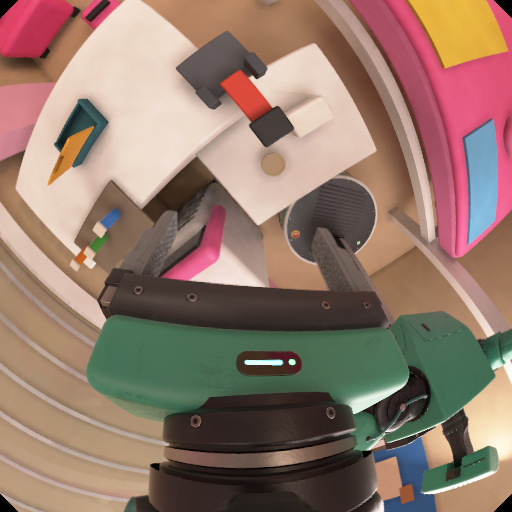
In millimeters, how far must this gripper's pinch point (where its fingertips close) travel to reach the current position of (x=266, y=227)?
1255

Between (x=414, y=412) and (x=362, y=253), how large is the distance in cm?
149.0

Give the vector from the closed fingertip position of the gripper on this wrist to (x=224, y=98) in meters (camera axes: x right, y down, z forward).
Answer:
(-0.056, -0.292, 0.171)

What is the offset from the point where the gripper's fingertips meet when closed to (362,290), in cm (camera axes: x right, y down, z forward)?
(6.7, 4.1, -5.6)

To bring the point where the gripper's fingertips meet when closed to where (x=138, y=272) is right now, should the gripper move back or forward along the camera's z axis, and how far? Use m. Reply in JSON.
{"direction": "back", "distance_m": 0.071}

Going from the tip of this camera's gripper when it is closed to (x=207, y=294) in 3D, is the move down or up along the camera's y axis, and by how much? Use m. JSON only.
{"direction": "down", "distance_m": 0.035}

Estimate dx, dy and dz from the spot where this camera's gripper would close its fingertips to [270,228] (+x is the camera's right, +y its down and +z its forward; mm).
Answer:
(104, -164, 1247)

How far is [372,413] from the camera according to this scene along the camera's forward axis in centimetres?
24.8

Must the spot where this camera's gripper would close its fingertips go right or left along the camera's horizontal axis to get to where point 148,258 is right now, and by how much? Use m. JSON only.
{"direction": "left", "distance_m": 0.051}

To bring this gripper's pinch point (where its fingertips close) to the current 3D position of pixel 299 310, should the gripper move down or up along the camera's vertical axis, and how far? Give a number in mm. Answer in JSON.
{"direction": "down", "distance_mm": 41}

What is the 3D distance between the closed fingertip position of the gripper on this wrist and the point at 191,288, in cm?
9.7

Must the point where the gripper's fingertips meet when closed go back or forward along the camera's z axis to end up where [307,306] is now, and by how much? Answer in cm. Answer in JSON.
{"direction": "back", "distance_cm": 8.7}

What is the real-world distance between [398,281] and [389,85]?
1495 mm

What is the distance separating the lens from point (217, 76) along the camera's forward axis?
0.271 metres

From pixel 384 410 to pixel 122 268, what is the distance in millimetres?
409

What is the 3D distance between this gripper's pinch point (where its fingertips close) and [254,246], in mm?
957

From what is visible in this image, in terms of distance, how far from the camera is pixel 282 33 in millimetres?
667

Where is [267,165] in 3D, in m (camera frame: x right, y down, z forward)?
(0.035, -0.274, 0.596)

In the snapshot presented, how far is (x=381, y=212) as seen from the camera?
53.49 inches

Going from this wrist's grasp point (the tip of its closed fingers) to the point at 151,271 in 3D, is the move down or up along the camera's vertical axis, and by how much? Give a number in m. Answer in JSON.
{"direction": "down", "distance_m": 0.030}
